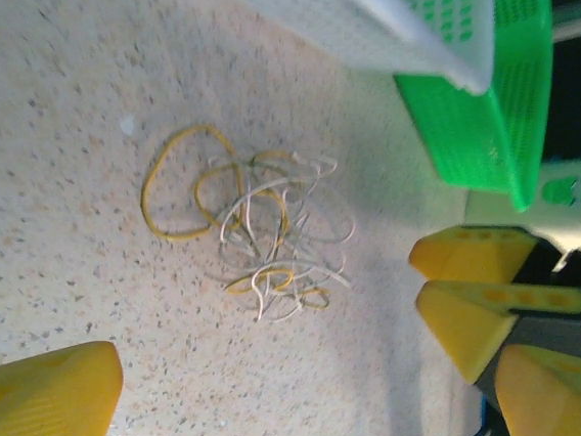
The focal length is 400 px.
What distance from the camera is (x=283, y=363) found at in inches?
10.81

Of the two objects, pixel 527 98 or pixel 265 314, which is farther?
pixel 527 98

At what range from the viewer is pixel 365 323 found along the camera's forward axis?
35.9 centimetres

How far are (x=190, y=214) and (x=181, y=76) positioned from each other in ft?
0.244

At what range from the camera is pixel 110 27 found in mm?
186

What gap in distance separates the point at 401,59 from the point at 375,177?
125 mm

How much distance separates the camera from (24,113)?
0.526 feet

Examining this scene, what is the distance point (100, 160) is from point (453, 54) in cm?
20.4

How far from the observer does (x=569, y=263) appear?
0.198m

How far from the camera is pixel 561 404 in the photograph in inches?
2.74

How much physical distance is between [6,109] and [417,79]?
336 millimetres

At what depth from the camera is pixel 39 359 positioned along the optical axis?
8.1 centimetres

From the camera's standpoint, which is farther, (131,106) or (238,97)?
(238,97)

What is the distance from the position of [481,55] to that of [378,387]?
30.1 cm

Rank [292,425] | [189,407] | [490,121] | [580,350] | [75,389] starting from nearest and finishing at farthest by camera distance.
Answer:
[75,389], [580,350], [189,407], [292,425], [490,121]

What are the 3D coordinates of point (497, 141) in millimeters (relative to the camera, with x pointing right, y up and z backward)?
(196, 72, -369)

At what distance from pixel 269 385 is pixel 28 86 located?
0.701 feet

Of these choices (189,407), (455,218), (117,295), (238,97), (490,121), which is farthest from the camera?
(455,218)

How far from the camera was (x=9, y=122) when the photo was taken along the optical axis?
15.6 centimetres

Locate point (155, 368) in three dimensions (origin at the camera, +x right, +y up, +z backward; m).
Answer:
(-0.068, -0.076, -0.202)

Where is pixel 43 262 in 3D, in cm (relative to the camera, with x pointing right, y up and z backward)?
(-10.2, -1.8, -16.5)

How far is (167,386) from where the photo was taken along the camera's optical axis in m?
0.207

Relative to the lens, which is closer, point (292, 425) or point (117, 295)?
point (117, 295)
